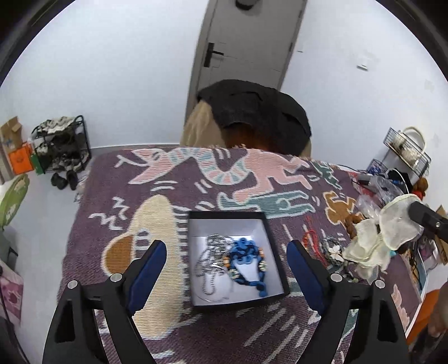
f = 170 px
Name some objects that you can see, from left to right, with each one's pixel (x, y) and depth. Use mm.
silver chain necklace: [210, 261]; 221 mm
black jewelry box: [229, 294]; 193 mm
blue beaded bracelet: [243, 251]; 230 mm
black jacket: [274, 114]; 602 mm

